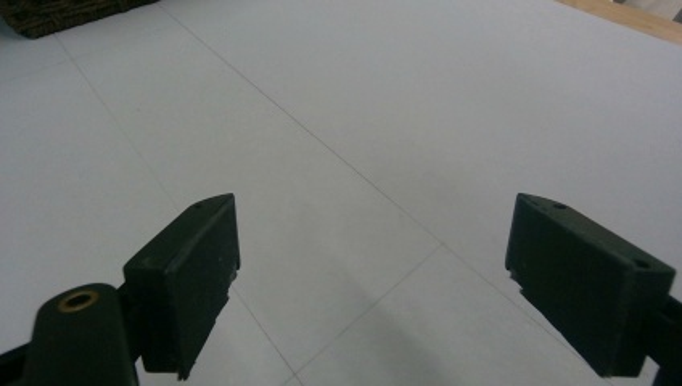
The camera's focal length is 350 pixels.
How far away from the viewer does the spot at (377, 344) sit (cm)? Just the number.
14.9
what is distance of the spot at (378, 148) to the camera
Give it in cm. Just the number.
22.0
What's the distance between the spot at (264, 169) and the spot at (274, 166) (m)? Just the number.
0.006
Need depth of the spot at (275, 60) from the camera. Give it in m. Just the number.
0.280
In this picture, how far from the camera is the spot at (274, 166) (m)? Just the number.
0.211
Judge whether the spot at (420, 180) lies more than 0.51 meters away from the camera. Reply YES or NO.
NO
